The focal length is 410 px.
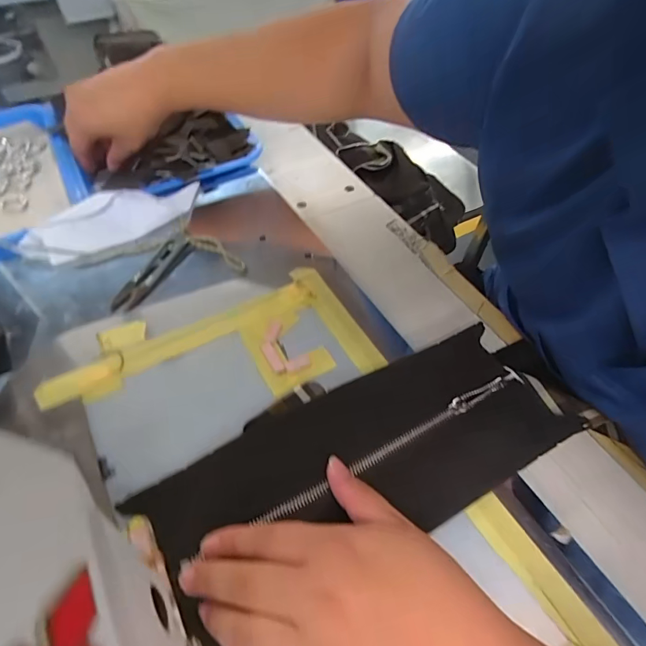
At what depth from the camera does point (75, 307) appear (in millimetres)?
382

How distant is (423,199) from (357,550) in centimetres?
50.5

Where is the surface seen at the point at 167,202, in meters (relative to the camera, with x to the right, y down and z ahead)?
(-0.174, -0.135, 0.462)

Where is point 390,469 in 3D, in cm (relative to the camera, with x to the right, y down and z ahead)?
(4.8, 10.5, 29.6)

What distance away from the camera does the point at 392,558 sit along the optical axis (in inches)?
8.64

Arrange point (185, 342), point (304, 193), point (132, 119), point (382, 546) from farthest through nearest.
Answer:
point (304, 193) → point (132, 119) → point (185, 342) → point (382, 546)

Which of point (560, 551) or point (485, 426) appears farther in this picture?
point (485, 426)

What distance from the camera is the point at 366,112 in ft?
1.47

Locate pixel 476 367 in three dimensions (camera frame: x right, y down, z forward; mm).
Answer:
(127, 37, 343)

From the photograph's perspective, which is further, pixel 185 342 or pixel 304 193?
pixel 304 193

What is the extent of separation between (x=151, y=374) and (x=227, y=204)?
24.4 cm

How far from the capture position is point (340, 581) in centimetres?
20.9

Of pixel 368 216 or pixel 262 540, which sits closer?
pixel 262 540

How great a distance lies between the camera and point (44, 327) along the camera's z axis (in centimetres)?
36.8

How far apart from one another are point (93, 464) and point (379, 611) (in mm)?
214

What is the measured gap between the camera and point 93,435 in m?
0.31

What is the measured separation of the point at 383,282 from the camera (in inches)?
16.70

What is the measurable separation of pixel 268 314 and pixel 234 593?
0.717 ft

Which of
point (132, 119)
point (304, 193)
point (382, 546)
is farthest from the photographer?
point (304, 193)

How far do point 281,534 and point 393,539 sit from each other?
0.06 metres

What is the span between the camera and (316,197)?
0.51 m

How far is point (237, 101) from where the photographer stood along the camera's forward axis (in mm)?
454

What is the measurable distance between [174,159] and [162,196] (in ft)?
0.17
